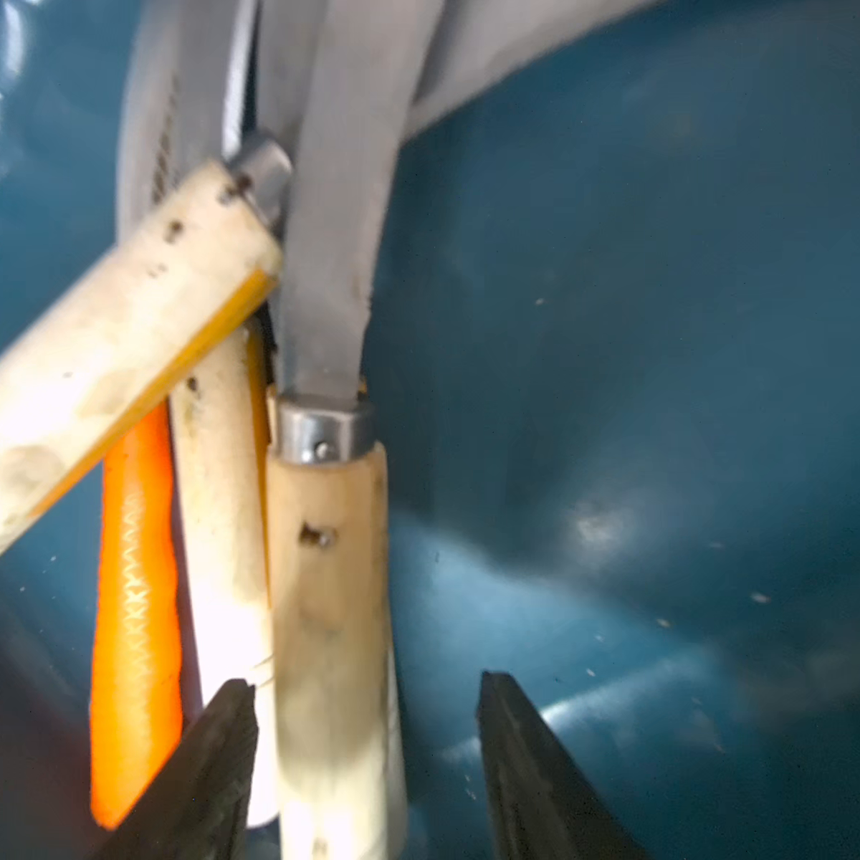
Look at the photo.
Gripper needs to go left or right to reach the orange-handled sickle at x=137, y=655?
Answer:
left
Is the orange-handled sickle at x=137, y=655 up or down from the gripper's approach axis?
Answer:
down
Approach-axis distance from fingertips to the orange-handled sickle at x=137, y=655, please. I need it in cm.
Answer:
3.4 cm
